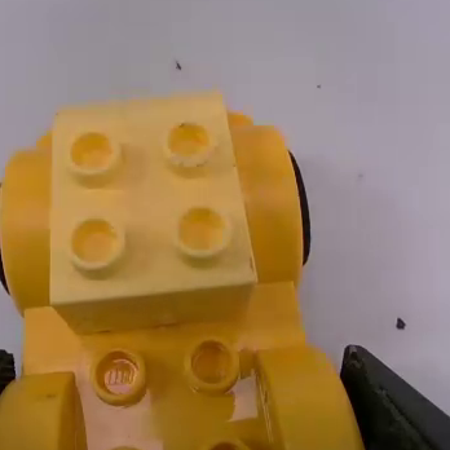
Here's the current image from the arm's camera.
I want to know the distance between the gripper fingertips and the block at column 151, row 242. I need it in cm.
3.4 centimetres
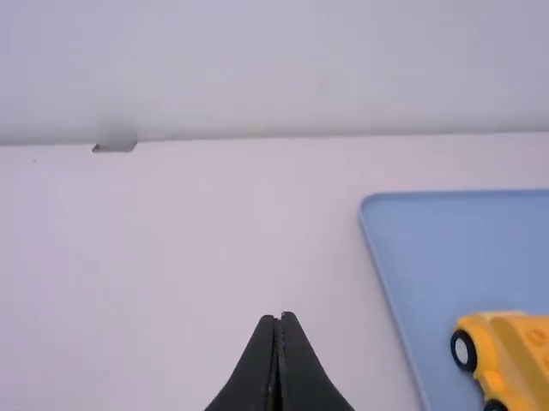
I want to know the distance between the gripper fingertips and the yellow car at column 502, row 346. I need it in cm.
20.0 centimetres
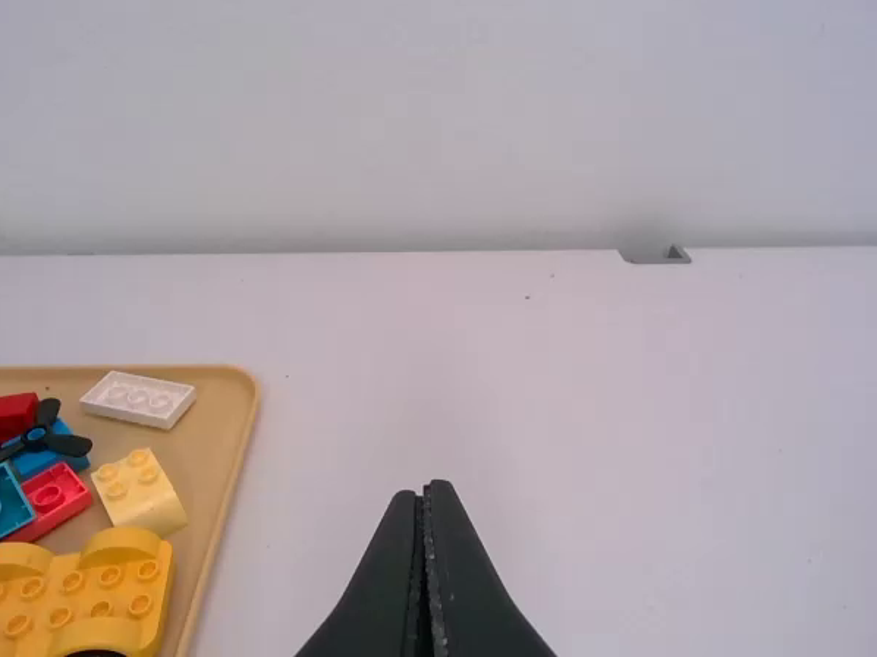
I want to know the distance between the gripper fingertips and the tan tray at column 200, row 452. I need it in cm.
28.8 centimetres
